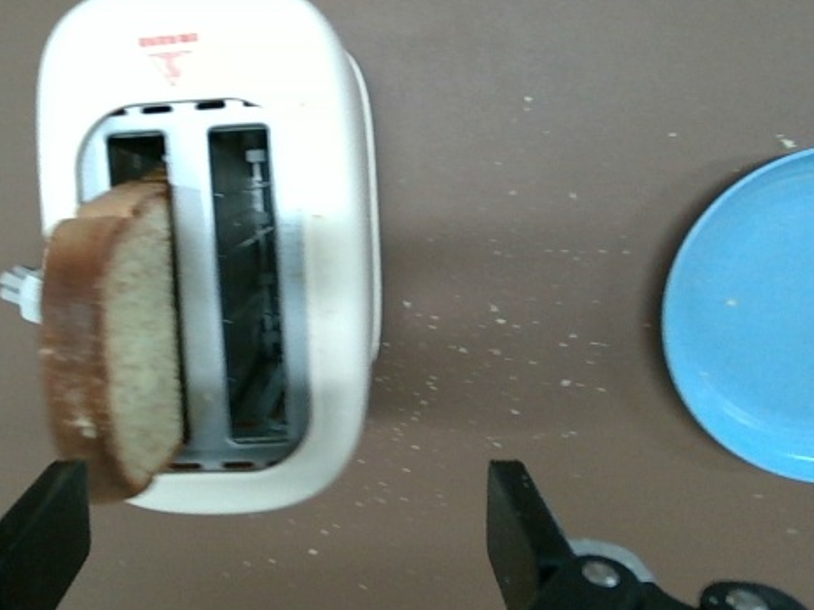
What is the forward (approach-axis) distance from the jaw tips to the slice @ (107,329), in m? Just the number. 0.045
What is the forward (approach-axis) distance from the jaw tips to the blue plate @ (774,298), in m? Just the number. 0.239
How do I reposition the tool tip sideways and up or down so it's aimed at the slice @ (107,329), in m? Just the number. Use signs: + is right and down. -0.059, -0.025
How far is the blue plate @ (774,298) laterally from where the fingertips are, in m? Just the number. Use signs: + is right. 0.275
